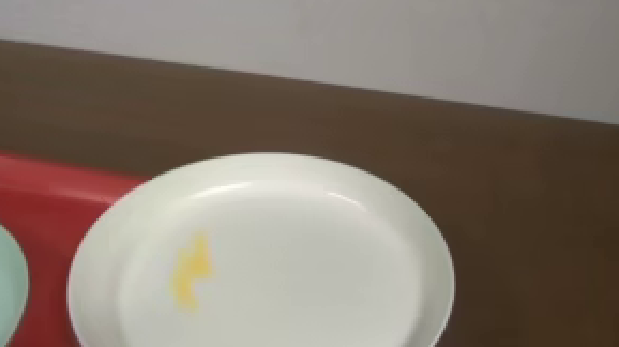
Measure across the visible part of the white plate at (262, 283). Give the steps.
Physical span ≈ 18.3 cm
Opposite edges: (69, 293), (453, 293)
Span in pixels = 453 - 69 = 384 px
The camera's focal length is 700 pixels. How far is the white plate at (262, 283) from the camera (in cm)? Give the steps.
Depth = focal length × physical span / span in pixels = 700 × 18.3 / 384 = 33.4 cm
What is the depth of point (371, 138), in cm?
54.6
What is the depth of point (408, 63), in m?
0.616
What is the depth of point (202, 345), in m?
0.322
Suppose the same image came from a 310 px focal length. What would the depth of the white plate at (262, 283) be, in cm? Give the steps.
Depth = focal length × physical span / span in pixels = 310 × 18.3 / 384 = 14.8 cm
